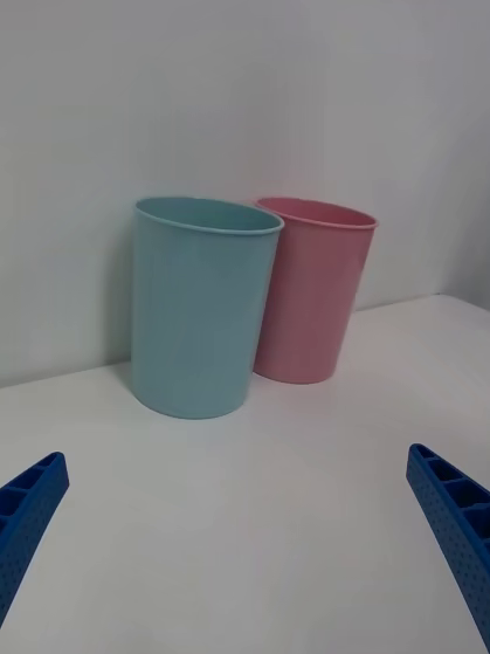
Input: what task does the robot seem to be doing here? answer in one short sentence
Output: it seems to be approaching the light blue and pink bins, maybe to pick one up or drop something in.
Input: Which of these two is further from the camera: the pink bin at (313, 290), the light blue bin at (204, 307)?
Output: The pink bin
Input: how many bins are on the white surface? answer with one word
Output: two
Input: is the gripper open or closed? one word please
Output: open
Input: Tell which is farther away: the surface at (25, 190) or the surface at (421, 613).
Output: The surface at (25, 190)
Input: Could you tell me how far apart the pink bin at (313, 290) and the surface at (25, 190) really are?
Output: 33.9 cm
